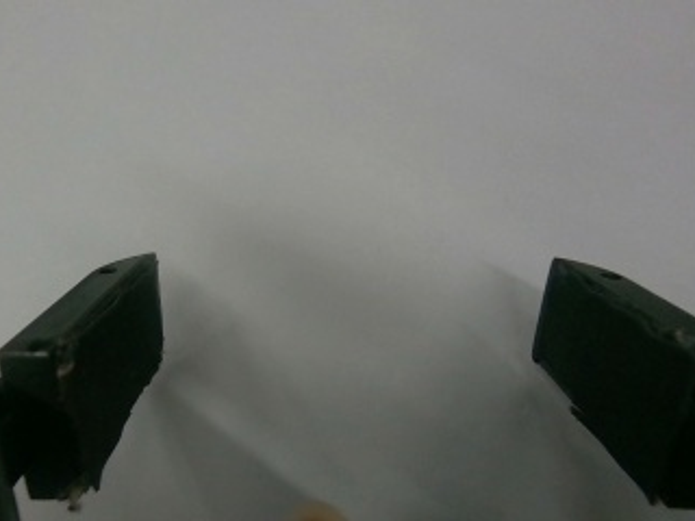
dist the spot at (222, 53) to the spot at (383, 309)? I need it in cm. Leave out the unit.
10.8
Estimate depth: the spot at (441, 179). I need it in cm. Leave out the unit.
15.0
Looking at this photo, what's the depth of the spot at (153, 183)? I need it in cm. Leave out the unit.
13.8
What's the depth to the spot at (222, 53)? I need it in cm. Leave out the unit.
16.3
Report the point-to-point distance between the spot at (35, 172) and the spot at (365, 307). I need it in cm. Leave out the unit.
10.8
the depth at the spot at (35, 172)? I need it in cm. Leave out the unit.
13.5
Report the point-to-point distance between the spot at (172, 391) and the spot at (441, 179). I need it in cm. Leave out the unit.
10.0
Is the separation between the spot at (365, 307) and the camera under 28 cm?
Yes.
